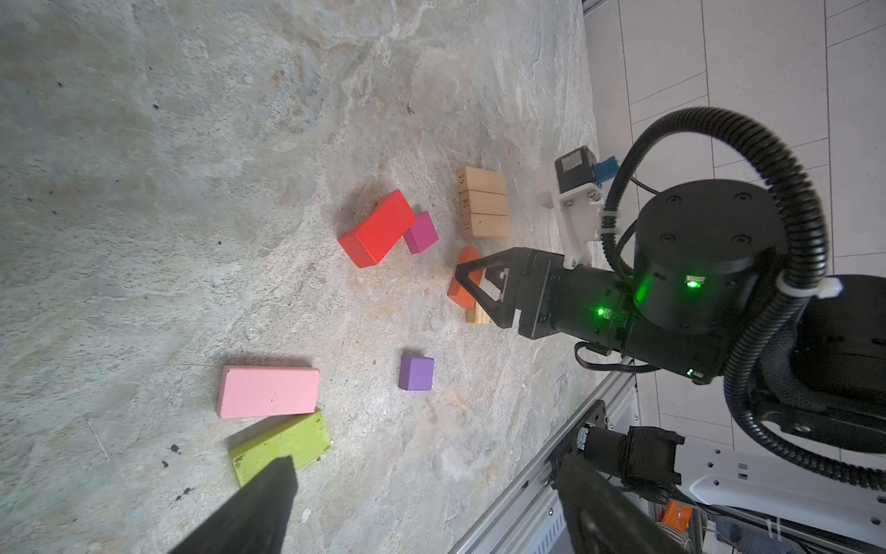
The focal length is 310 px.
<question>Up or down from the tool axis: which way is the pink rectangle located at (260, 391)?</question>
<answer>down</answer>
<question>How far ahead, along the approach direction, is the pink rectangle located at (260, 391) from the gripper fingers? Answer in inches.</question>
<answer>3.8</answer>
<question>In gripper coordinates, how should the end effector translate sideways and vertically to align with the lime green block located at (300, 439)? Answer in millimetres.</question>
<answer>left 88; down 96</answer>
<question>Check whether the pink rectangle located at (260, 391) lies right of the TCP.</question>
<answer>No.</answer>
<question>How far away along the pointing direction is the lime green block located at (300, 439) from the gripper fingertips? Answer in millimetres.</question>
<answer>93</answer>
